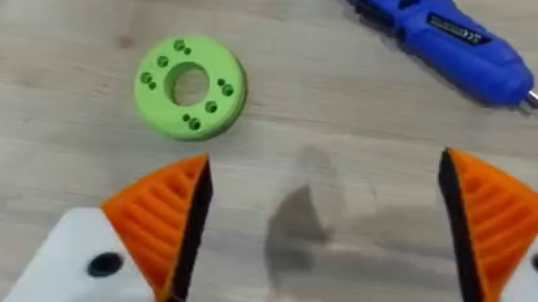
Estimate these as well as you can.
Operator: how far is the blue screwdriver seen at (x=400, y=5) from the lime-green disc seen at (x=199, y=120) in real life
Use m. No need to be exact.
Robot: 0.18 meters
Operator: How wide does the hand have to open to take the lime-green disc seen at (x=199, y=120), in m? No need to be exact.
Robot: 0.09 meters
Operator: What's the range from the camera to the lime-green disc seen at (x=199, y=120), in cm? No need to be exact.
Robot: 38 centimeters
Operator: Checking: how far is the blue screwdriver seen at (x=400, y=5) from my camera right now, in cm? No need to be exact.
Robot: 38 centimeters
